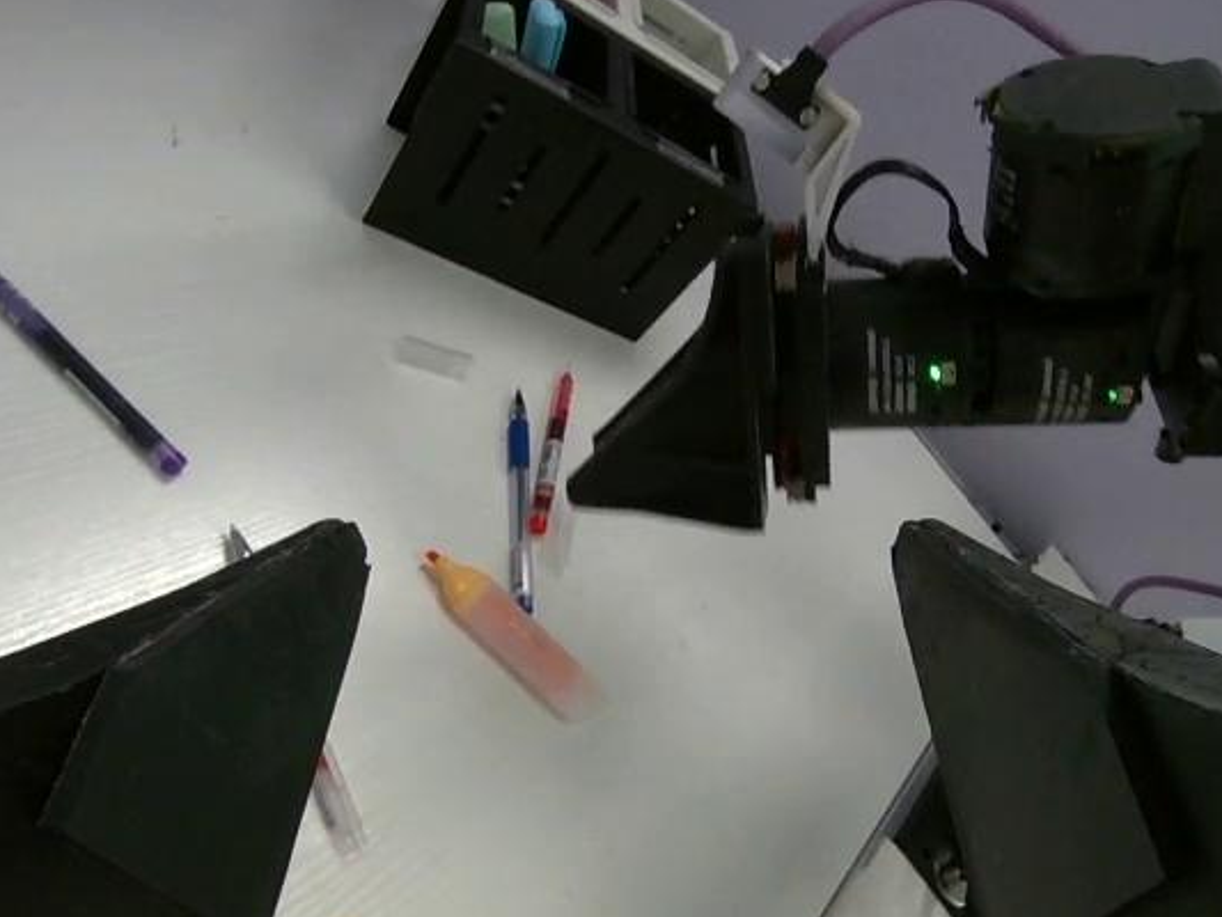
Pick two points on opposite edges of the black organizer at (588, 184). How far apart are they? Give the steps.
Physical size ≈ 15.5 cm
Edge pixels: (511, 284), (629, 46)
Size in the image = sqrt((629 - 511)^2 + (284 - 46)^2) = 266 px
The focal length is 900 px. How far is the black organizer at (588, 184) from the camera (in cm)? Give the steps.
Depth = focal length * physical size / size in the image = 900 * 15.5 / 266 = 52.4 cm
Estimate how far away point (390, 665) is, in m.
0.370
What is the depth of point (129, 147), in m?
0.438
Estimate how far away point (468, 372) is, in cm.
48.8
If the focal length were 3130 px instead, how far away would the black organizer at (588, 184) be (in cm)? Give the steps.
Depth = focal length * physical size / size in the image = 3130 * 15.5 / 266 = 182.4 cm
